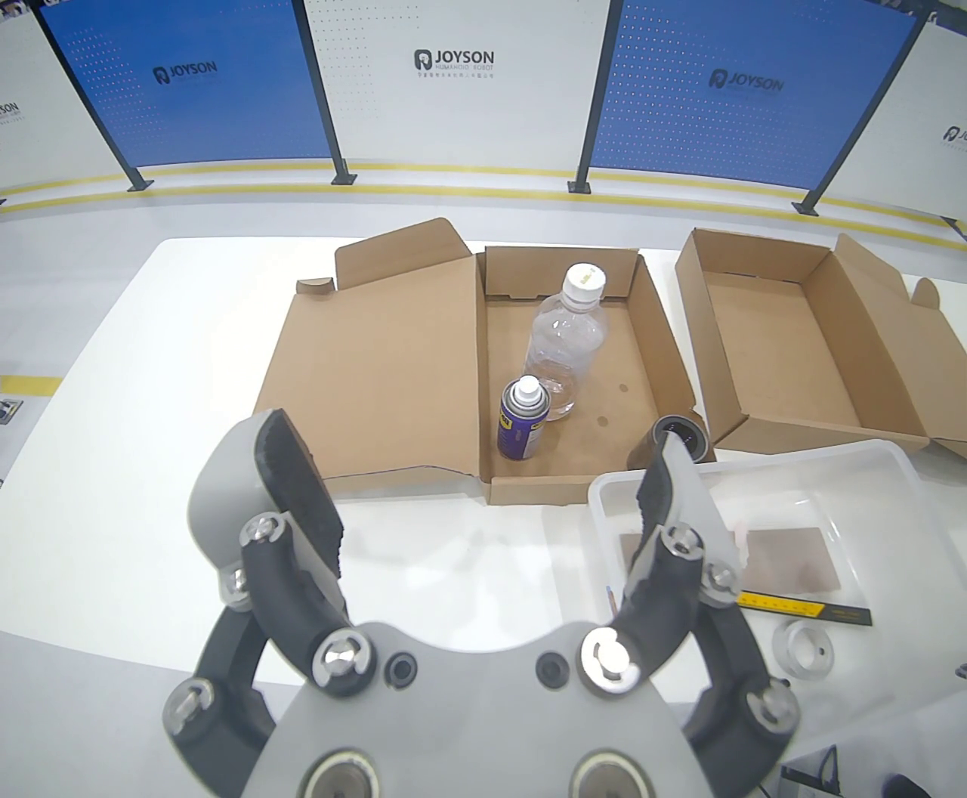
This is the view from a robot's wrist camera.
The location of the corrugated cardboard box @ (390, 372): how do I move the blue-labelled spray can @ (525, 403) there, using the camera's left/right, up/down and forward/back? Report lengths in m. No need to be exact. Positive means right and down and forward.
[-0.14, -0.04, 0.10]
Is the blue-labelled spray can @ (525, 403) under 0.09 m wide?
yes
